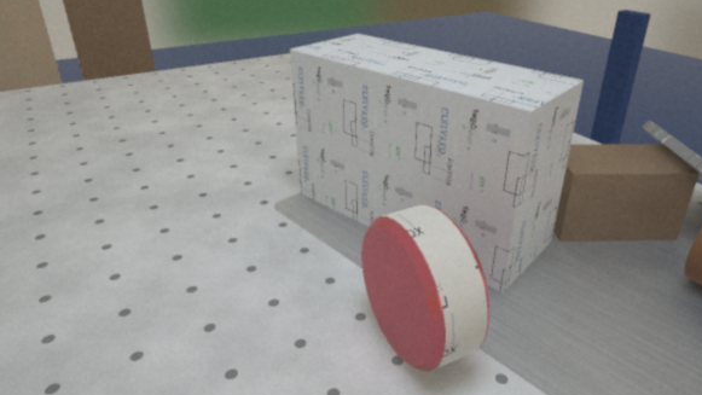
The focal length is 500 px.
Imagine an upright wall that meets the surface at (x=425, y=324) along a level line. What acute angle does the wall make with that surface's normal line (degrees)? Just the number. 89
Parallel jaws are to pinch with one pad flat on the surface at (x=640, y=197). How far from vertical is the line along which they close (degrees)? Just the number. 90
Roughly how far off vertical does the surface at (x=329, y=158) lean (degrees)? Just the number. 0
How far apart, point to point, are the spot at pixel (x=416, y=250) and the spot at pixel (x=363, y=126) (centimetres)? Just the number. 15
